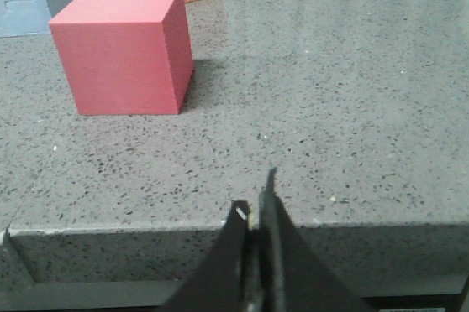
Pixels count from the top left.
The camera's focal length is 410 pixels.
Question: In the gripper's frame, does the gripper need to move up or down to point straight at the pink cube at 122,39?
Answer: up

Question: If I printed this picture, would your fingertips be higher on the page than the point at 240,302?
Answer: yes

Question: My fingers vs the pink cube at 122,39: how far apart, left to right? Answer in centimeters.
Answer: 7.3 left

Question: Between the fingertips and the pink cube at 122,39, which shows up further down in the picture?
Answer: the fingertips

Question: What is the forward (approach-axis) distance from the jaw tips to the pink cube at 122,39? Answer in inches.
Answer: 5.0

